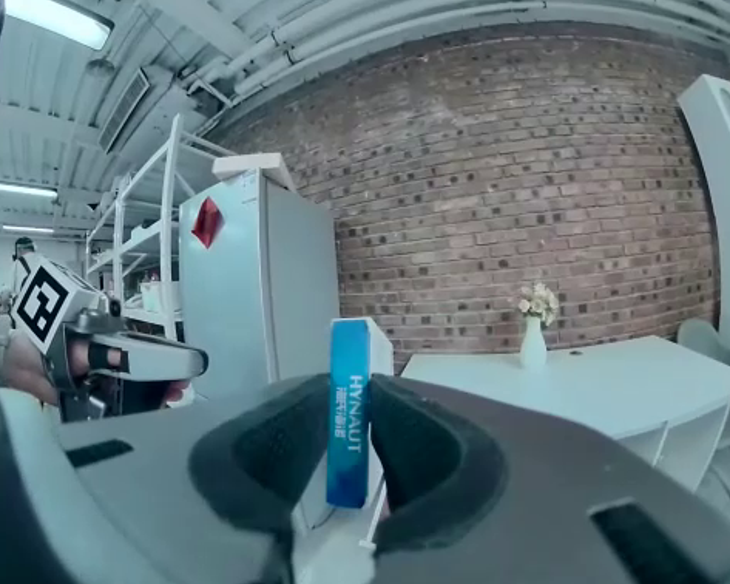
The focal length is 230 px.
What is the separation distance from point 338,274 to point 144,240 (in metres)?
1.056

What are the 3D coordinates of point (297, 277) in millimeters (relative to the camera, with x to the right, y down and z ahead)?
(-257, -53, 860)

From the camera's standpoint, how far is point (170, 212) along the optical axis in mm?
799

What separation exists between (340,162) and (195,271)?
0.937 m

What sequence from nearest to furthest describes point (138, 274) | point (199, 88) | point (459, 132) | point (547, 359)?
1. point (547, 359)
2. point (459, 132)
3. point (199, 88)
4. point (138, 274)

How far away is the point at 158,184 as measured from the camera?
1061 millimetres

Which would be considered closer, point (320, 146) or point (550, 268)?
point (550, 268)

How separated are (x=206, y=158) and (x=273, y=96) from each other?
87.3cm

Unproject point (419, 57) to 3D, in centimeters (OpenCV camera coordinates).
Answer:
(34.3, -134.1, 96.4)

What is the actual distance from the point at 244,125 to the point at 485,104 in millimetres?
1716

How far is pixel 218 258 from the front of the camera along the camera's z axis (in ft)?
2.382

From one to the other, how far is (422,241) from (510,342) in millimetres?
620

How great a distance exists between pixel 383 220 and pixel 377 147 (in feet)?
1.343

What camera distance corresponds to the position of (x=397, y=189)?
3.607 feet

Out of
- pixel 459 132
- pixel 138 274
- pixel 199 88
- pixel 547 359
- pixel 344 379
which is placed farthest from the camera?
pixel 138 274

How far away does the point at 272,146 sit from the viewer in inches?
53.29

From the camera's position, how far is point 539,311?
0.722 metres

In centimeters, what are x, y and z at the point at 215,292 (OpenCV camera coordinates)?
(-53.5, 1.2, 74.8)

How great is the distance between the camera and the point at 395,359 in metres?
1.181

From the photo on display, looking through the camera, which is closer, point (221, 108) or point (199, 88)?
point (199, 88)

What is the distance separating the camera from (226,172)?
647 mm

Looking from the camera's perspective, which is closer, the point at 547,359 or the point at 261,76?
the point at 547,359

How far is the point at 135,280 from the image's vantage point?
1.777 metres
